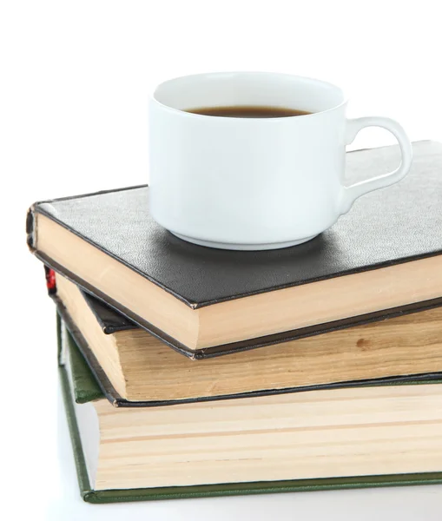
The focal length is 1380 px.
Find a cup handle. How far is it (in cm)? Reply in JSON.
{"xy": [379, 179], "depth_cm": 58.0}
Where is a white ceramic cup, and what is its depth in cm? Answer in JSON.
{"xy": [256, 161], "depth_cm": 54.2}
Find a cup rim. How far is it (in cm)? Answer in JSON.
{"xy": [248, 72], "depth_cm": 59.8}
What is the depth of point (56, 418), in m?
0.620
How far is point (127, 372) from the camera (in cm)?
53.7
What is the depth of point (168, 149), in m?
0.553
